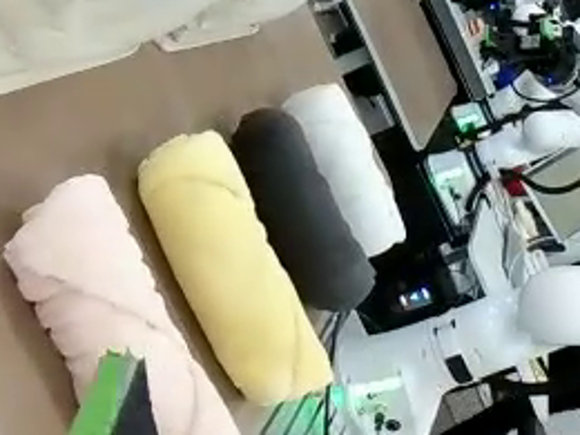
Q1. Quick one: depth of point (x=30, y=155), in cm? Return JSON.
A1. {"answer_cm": 51.5}

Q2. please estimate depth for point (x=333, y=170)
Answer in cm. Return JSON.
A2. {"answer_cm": 93.0}

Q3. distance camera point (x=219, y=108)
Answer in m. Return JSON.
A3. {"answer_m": 0.810}

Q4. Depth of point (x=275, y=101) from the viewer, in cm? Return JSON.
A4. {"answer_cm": 95.5}

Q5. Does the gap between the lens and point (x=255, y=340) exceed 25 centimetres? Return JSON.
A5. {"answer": true}

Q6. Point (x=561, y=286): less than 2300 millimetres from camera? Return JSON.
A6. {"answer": true}

